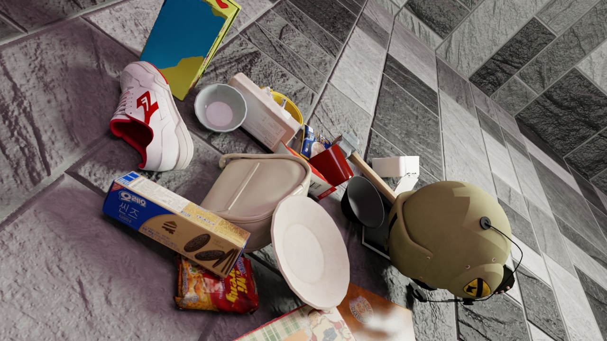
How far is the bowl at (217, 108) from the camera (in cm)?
90.1
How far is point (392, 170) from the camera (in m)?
1.11
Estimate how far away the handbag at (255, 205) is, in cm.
77.3
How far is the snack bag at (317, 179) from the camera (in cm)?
89.7
